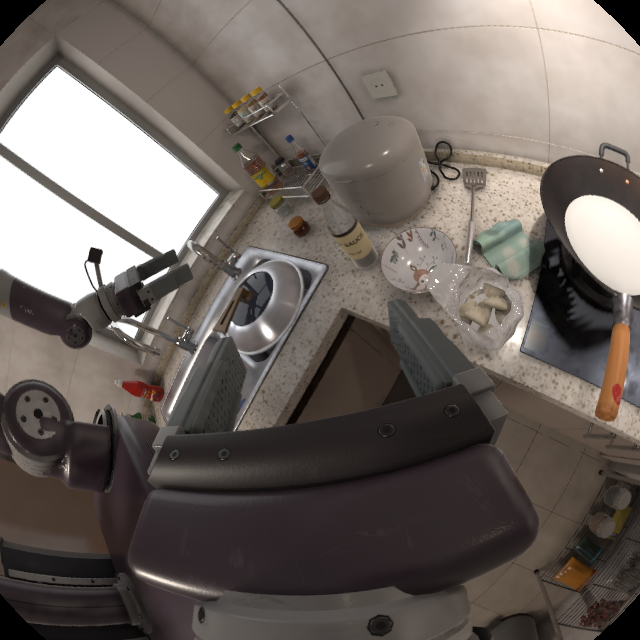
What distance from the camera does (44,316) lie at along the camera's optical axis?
0.736ft

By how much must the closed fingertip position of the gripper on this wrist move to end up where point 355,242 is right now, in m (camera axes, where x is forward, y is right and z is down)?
(0.371, 0.081, -0.178)

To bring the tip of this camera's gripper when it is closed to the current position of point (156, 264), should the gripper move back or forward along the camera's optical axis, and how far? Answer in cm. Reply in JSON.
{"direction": "forward", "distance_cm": 25.8}

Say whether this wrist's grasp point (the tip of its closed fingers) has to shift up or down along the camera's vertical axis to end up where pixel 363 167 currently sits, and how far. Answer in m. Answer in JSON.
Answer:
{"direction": "up", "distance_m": 0.332}

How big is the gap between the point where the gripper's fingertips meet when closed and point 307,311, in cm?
50.6

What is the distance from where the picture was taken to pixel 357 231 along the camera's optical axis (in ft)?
1.667

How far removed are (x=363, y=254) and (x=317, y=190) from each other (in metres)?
0.185

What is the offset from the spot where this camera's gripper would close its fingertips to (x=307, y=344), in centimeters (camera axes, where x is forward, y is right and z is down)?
(46.3, -2.6, 4.8)

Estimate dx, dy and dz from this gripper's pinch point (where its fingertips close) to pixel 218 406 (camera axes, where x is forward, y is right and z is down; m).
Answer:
(-0.042, -0.044, 0.030)

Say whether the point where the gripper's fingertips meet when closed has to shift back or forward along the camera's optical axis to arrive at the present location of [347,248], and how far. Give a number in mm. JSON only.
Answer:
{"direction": "forward", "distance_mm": 389}

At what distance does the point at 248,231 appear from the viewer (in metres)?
1.015

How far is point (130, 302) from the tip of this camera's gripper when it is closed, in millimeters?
344

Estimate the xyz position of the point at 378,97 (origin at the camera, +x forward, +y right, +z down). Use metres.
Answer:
(0.508, 0.165, -0.627)

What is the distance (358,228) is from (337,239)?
0.167ft

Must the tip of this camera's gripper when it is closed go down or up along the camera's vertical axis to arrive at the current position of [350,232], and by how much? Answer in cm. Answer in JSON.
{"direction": "up", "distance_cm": 19.2}

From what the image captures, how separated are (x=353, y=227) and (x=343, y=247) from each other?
6.1 centimetres

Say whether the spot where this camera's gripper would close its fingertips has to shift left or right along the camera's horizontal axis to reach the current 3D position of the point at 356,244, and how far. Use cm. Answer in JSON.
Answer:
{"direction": "right", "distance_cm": 8.4}

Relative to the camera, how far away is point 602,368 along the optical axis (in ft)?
0.786

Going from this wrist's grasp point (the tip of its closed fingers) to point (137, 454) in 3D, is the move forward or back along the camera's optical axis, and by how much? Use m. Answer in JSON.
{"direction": "forward", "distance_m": 0.034}

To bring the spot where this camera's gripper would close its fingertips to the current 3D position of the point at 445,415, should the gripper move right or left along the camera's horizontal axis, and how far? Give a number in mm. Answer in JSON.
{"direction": "right", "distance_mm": 36}
